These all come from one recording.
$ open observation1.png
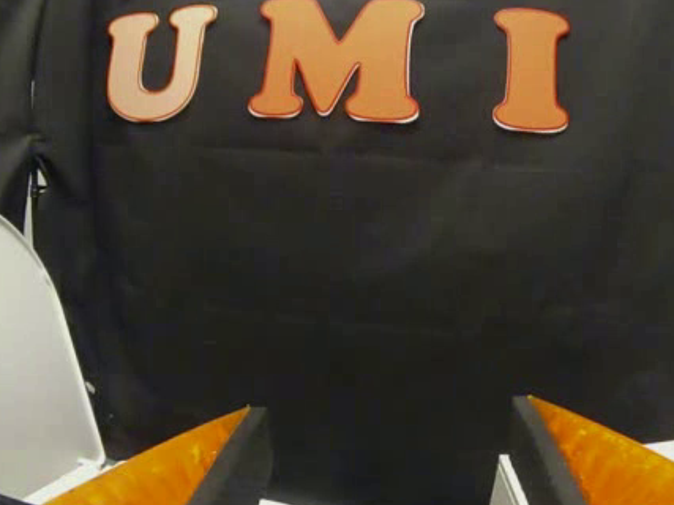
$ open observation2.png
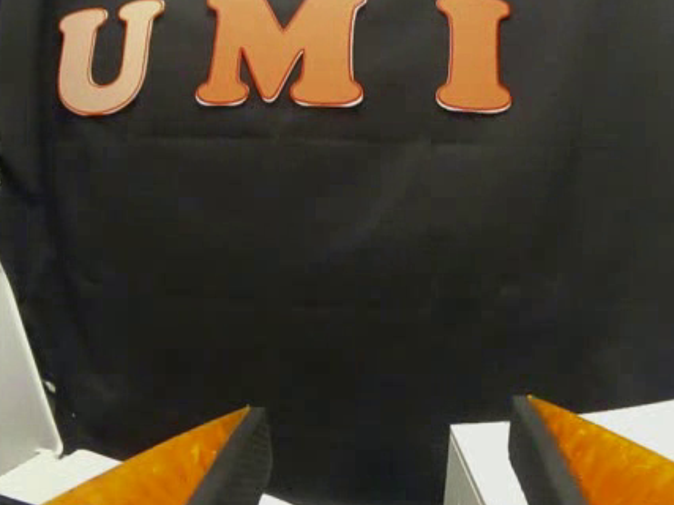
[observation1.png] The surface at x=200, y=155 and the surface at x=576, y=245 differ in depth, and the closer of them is the surface at x=576, y=245.
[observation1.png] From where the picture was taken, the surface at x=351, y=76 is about 107.0 centimeters away.
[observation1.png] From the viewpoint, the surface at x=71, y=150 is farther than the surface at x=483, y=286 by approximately 21.9 centimeters.
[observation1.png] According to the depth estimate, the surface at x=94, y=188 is 133.8 centimeters from the camera.
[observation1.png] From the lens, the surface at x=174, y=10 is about 116.6 centimeters away.
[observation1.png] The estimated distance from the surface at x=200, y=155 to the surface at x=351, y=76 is 41.8 centimeters.
